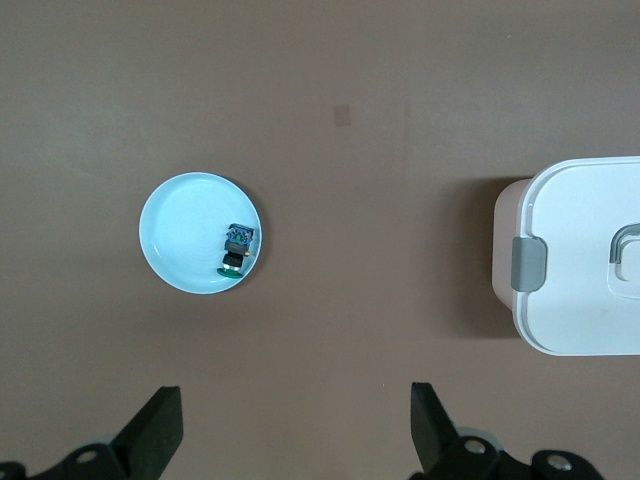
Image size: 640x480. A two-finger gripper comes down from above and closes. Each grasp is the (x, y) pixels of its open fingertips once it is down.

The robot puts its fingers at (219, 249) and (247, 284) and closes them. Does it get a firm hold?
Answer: Yes

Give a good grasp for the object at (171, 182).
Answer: [[222, 238], [267, 251]]

